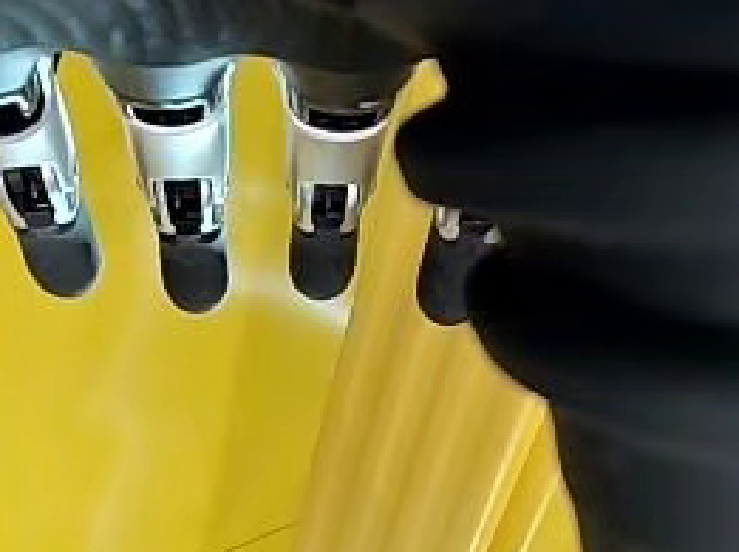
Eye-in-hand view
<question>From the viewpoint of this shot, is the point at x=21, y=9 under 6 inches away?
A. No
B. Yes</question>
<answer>B</answer>
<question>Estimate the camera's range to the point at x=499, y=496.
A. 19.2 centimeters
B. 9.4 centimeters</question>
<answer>A</answer>
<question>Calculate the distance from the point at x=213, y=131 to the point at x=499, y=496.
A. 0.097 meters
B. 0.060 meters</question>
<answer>A</answer>
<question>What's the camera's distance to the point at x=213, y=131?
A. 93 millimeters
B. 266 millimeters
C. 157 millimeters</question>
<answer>C</answer>
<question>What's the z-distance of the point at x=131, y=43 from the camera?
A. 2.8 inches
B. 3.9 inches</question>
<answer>B</answer>
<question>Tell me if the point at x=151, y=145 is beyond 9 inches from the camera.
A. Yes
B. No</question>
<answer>B</answer>
